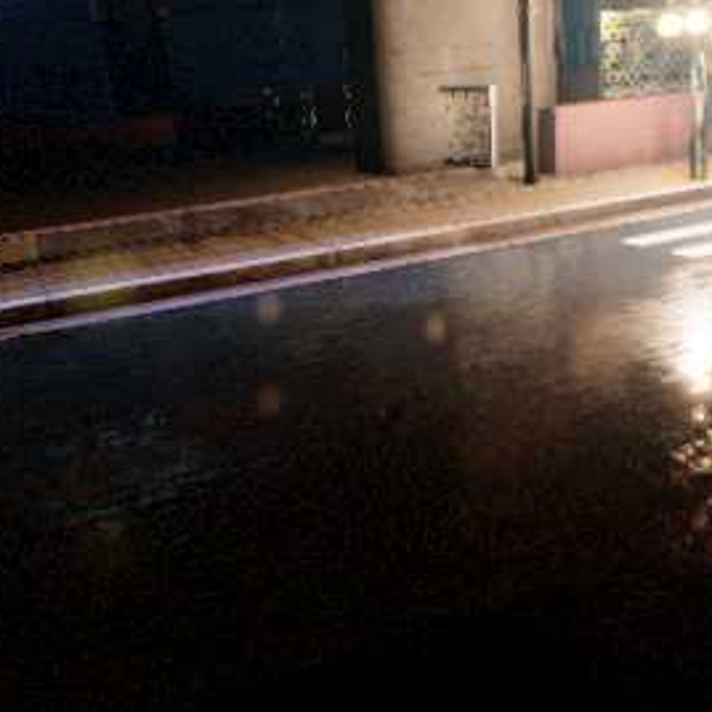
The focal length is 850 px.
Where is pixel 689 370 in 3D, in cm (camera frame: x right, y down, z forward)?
(219, 8, 556)

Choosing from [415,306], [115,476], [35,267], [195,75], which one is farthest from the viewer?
[195,75]

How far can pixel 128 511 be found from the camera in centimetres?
445

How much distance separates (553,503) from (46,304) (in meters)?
5.72

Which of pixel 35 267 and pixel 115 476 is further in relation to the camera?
pixel 35 267

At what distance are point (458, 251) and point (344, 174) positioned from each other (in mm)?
5064

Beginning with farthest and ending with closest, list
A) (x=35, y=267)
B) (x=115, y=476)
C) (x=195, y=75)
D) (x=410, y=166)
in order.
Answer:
(x=195, y=75) > (x=410, y=166) > (x=35, y=267) > (x=115, y=476)

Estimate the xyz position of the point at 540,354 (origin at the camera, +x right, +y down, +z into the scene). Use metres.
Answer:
(1.33, -0.02, 6.10)

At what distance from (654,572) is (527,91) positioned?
9.31 meters

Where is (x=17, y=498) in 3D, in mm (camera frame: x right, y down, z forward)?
(-1847, 765, 4713)

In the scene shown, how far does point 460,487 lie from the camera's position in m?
4.36

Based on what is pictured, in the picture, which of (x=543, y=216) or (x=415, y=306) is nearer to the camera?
(x=415, y=306)

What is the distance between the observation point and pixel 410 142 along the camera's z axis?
42.8ft

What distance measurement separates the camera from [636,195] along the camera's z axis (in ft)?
35.0

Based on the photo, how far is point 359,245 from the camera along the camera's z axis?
923 cm

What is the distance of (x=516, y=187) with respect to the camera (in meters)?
12.0

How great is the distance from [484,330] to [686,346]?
1518 mm

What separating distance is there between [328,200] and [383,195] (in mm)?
791

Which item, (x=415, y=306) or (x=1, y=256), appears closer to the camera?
(x=415, y=306)

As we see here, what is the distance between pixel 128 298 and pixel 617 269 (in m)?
4.78

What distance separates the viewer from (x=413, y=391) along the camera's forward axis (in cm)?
565

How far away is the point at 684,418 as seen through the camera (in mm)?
4888

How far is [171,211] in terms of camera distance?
38.4 feet
